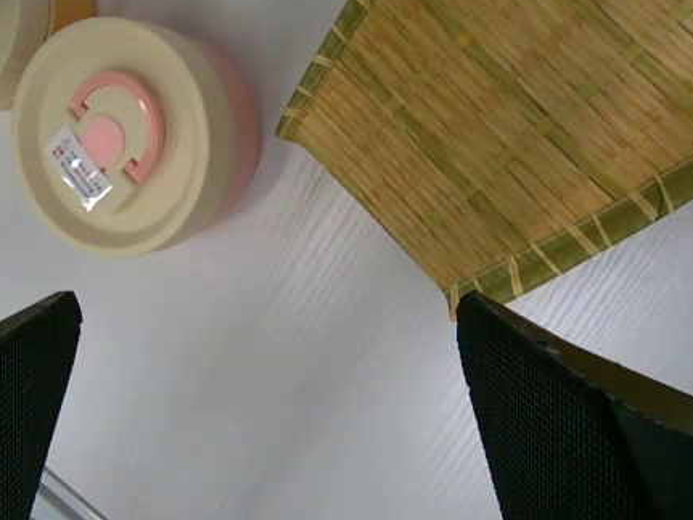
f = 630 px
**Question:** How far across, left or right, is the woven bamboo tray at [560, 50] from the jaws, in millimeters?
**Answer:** right 129 mm

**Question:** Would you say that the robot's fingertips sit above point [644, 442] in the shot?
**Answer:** yes

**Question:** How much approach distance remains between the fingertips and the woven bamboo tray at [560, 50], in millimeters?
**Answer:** 154 mm

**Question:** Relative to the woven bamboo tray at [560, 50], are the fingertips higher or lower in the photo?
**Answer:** lower

